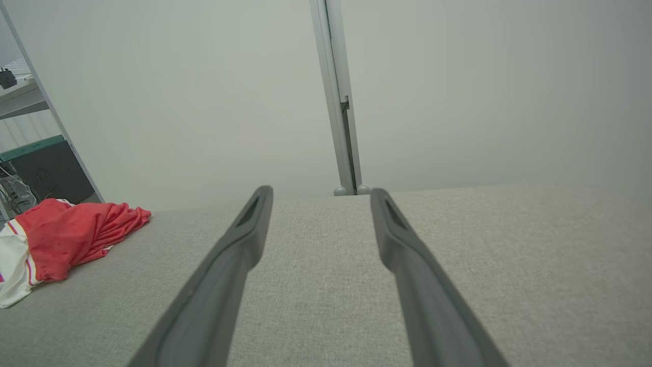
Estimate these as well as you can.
Camera-to-pixel (268, 303) range (centimetres)? Just the number.
=> 24.8
Camera-to-pixel (519, 34) range (centimetres)? Just the number.
=> 49.6
Camera-to-pixel (123, 340) range (centimetres)? Just the number.
=> 23.6
Camera-to-pixel (587, 212) range (centimetres)? Just the number.
=> 29.2
Camera-to-pixel (89, 198) range (centimetres)? Just the number.
=> 182.2
